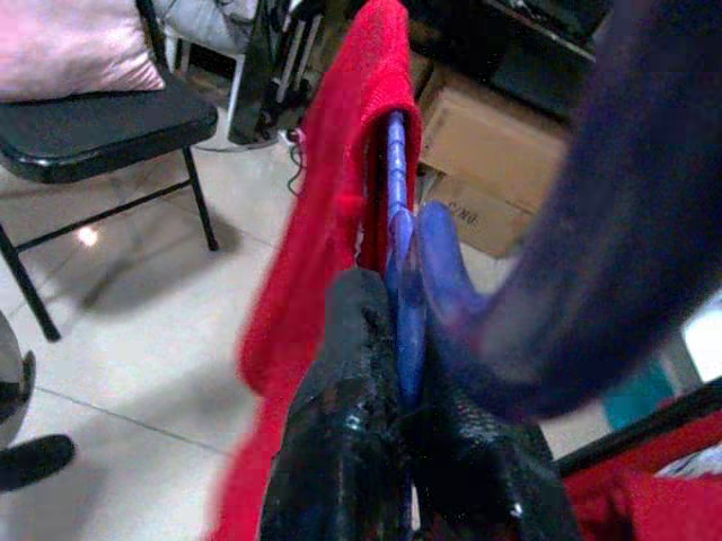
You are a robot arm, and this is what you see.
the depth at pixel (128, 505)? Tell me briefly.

74 centimeters, roughly.

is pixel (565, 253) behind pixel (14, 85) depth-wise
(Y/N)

N

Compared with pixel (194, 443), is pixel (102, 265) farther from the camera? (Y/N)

Y

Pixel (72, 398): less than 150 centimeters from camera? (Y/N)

Y

